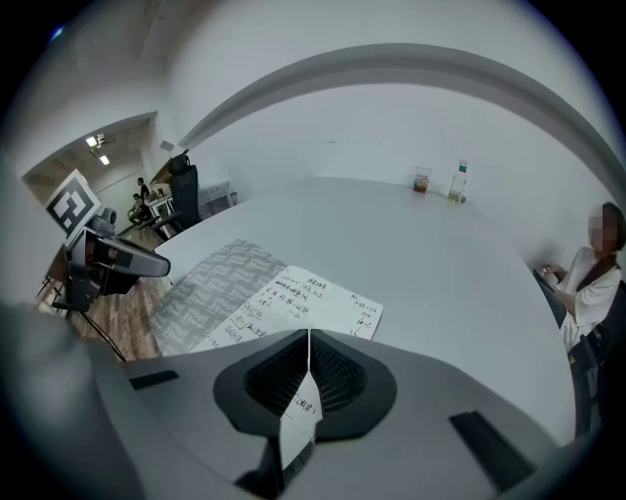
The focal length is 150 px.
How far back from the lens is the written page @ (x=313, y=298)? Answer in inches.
7.2 inches
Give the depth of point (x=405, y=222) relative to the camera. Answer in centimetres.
33.6 centimetres
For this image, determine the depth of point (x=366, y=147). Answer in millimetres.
695 millimetres
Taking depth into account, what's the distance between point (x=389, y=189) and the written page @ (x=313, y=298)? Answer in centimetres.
66.1 centimetres
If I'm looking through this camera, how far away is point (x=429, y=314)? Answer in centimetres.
14.6 centimetres
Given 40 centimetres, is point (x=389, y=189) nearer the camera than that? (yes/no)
no
